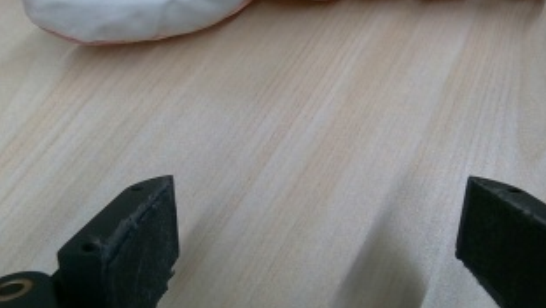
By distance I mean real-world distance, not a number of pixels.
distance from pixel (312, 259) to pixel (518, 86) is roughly 10.6cm
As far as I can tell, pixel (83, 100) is 12.9cm from the camera.
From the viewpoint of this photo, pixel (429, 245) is 11.5cm away.
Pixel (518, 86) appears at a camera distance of 14.4cm.
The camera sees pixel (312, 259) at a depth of 11.1cm.
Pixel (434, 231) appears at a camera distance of 11.7cm.
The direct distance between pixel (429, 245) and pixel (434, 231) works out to 0.5cm.
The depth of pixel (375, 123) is 13.3cm.
